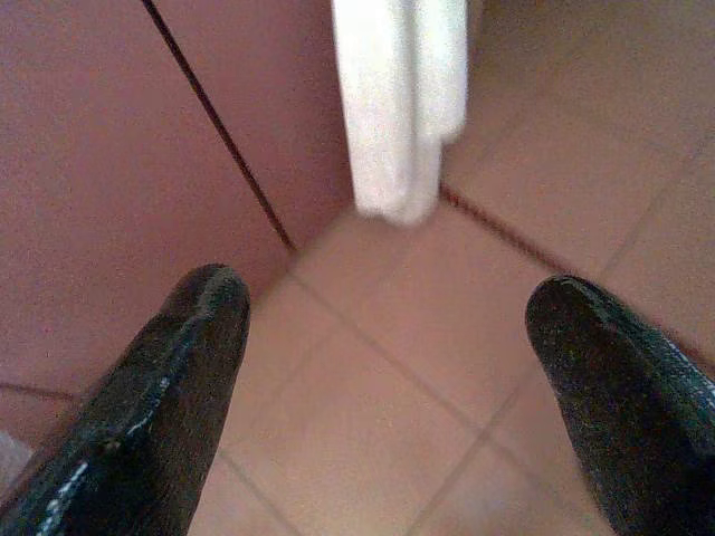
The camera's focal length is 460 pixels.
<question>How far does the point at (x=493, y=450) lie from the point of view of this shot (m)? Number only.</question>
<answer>0.663</answer>
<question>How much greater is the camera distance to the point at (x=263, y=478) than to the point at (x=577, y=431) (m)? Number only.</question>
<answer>0.598</answer>
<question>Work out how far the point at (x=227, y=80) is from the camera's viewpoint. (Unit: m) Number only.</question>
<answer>0.406</answer>
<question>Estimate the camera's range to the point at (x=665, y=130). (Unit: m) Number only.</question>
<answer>0.820</answer>
